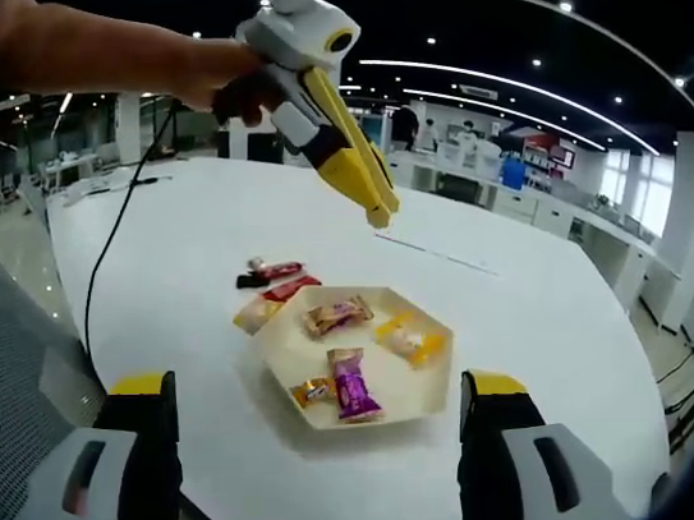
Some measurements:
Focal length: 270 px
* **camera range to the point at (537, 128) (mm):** 4628
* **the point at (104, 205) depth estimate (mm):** 658
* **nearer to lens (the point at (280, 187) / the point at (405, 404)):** point at (405, 404)
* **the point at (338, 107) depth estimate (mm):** 200
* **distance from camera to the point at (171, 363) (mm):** 231
